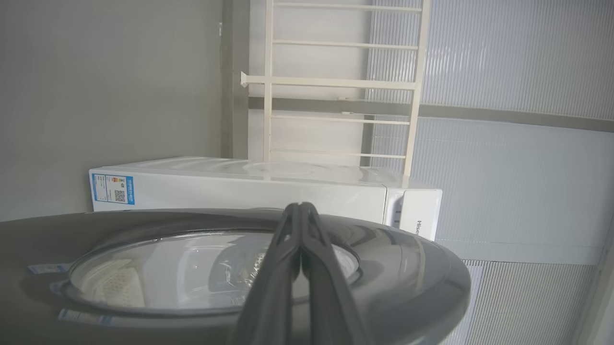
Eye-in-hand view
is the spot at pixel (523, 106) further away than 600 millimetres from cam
Yes.
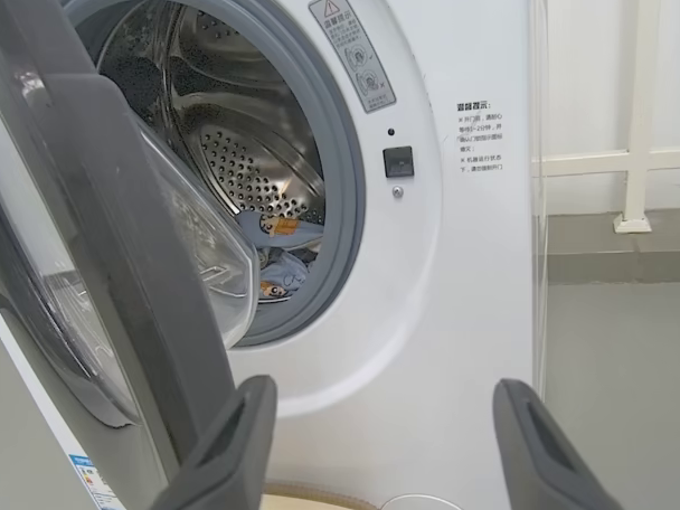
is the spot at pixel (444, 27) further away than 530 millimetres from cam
No.
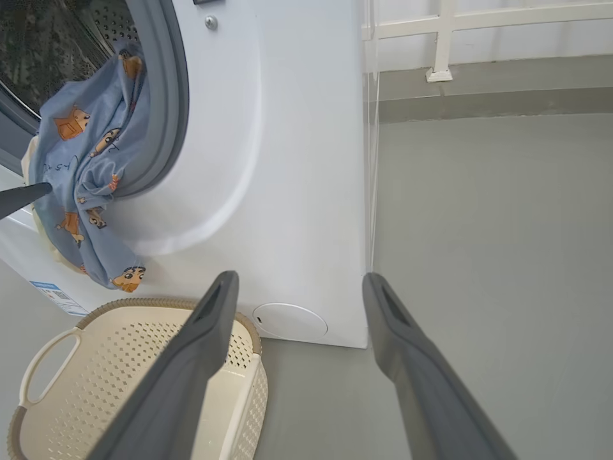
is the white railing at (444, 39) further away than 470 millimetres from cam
Yes.
